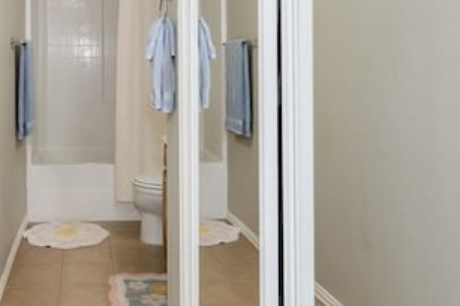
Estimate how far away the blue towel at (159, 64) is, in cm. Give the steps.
Opposite edges: (162, 14), (162, 113)
Actual span ≈ 38.6 cm
Apparent span = 113 - 14 = 99 px
Focal length ≈ 650 px
Distance from the camera = focal length · actual span / apparent span = 650 · 38.6 / 99 = 253.4 cm
